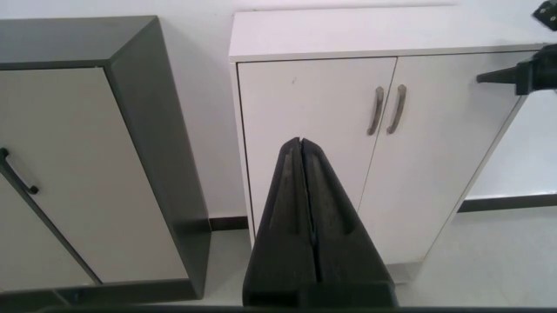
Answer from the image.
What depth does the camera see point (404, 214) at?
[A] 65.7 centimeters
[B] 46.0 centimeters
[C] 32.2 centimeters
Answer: [A]
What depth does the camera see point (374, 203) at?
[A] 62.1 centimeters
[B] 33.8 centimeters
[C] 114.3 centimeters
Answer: [A]
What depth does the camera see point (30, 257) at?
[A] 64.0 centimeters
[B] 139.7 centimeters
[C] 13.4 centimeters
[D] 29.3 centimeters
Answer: [A]
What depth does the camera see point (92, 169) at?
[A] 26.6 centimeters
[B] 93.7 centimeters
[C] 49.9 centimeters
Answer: [C]
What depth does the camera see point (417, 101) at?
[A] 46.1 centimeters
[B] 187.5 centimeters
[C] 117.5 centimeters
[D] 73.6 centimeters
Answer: [A]
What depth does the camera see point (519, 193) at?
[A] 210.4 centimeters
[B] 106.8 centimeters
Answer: [B]
